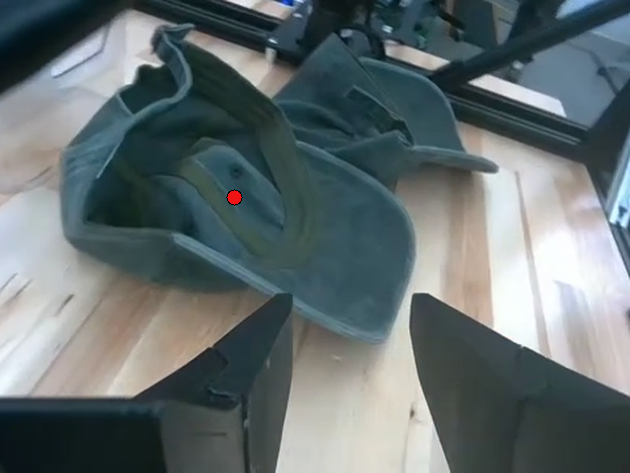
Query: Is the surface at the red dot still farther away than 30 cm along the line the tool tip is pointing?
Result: No
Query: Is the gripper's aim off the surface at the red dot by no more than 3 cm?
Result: No
